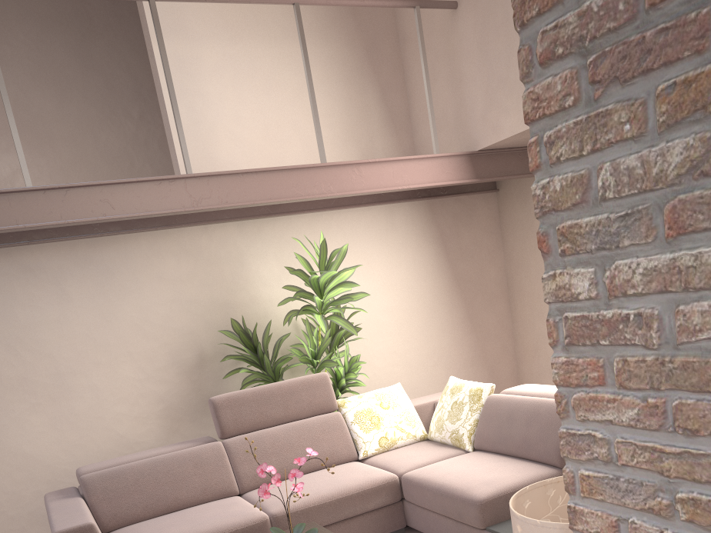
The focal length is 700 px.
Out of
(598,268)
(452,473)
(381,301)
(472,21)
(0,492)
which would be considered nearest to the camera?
(598,268)

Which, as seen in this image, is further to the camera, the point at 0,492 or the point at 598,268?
the point at 0,492

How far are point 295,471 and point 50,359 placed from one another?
8.75 ft

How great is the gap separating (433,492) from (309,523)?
67 cm

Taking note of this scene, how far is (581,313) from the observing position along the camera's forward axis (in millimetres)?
1255

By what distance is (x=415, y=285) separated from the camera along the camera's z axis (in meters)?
5.86

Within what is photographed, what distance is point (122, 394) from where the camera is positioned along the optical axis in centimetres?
479

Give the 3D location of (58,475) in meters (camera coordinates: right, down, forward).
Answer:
(-1.99, 1.36, 4.55)

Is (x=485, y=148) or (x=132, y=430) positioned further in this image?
(x=485, y=148)

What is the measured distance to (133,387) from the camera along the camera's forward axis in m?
4.82

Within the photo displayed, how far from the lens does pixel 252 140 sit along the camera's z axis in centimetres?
550

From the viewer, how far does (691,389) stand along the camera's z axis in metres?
1.05

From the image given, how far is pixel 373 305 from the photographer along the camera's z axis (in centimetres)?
568

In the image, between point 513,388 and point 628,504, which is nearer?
point 628,504

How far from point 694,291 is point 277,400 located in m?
3.48

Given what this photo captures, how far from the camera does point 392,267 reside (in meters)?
5.79

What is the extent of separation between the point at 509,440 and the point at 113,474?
7.21 feet

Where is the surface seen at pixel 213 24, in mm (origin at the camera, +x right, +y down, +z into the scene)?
(-967, -1602, 5474)

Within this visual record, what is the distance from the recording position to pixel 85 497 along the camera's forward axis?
367cm

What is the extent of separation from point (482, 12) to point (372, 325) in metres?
2.25

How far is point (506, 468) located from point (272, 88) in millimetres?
3401

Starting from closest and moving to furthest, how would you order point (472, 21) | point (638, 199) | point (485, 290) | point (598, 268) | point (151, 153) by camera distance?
point (638, 199)
point (598, 268)
point (472, 21)
point (485, 290)
point (151, 153)

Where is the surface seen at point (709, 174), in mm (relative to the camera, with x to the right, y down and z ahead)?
(494, -125, 1017)
